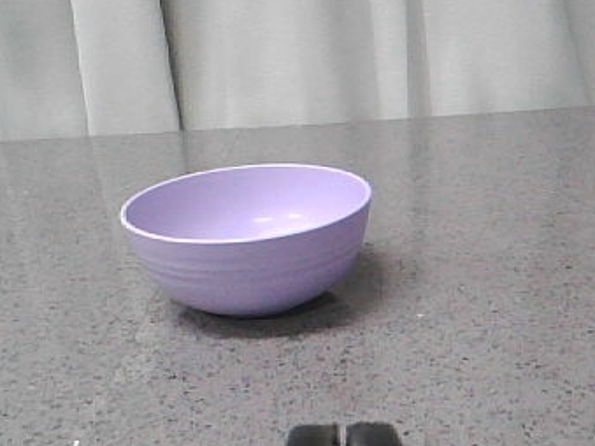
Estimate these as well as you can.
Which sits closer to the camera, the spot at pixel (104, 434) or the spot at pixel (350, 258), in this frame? The spot at pixel (104, 434).
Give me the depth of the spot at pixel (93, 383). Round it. 40cm.
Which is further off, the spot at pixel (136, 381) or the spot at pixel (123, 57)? The spot at pixel (123, 57).
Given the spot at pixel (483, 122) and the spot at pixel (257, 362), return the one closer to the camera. The spot at pixel (257, 362).
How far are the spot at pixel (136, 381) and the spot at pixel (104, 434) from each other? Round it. 4cm.
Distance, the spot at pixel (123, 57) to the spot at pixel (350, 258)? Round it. 51cm.
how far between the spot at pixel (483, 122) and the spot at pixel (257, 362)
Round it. 51cm.
